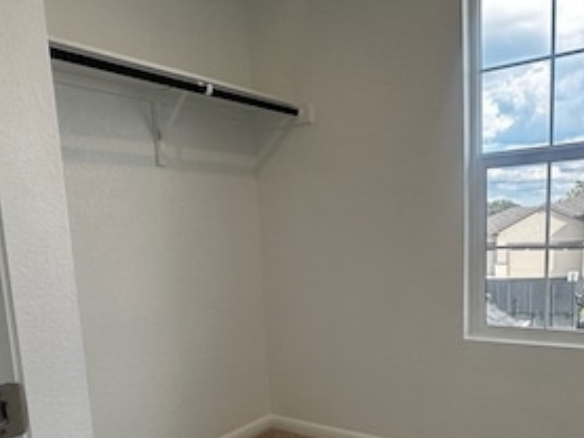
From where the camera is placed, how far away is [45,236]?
158 cm

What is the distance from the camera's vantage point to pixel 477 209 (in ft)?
8.30

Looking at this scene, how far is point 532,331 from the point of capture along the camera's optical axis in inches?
93.0

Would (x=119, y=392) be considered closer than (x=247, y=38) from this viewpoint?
Yes

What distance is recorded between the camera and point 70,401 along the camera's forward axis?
5.35 ft

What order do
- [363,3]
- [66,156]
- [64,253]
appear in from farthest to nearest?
[363,3] → [66,156] → [64,253]

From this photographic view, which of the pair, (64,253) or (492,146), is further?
(492,146)

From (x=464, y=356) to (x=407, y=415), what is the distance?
47 centimetres

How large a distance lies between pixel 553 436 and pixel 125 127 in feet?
7.83

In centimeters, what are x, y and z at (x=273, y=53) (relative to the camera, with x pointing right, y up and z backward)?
(-8, 85, -318)

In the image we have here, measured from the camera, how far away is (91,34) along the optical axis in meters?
2.58

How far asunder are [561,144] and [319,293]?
1.42m

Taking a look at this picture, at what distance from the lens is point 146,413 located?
2.57 metres

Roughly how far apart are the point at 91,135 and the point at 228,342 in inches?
50.2

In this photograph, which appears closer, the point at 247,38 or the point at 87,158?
the point at 87,158

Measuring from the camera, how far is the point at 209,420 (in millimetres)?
2873

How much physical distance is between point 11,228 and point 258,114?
187 cm

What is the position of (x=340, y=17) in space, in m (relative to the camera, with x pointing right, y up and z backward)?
(0.26, 0.95, -2.89)

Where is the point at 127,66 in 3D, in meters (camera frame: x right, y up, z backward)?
(-0.63, 0.56, -2.33)

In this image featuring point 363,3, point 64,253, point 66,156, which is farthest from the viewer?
point 363,3

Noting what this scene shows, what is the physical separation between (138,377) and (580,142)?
2.25 meters

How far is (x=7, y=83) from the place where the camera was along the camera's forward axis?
1.50 m

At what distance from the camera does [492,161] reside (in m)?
2.50
